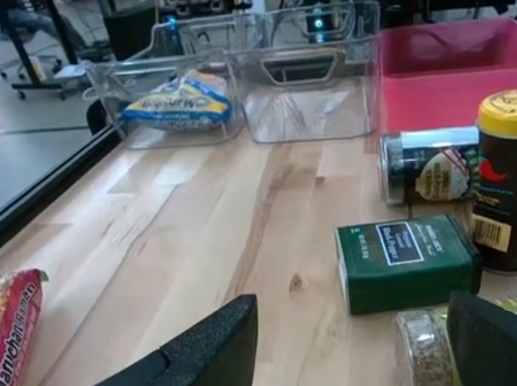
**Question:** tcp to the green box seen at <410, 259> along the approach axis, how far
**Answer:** 14.3 centimetres

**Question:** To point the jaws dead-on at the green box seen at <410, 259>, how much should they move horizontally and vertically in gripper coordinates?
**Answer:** 4.7 centimetres to the right, then 4.7 centimetres down

